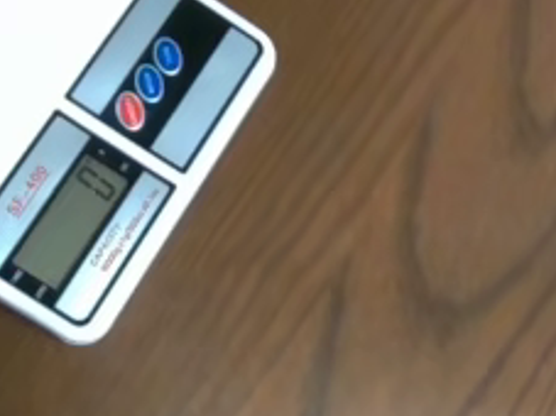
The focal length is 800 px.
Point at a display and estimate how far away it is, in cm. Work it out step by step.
Pixel: (84, 204)
Edges: (34, 275), (107, 164)
Span in the image = √((107 - 34)² + (275 - 164)²) = 133 px
Real span ≈ 5.2 cm
Depth = focal length · real span / span in the image = 800 · 5.2 / 133 = 31.3 cm
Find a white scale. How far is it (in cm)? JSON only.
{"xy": [30, 150], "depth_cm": 30.4}
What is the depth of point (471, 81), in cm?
34.9
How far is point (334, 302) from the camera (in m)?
0.321
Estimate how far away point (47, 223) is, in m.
0.300
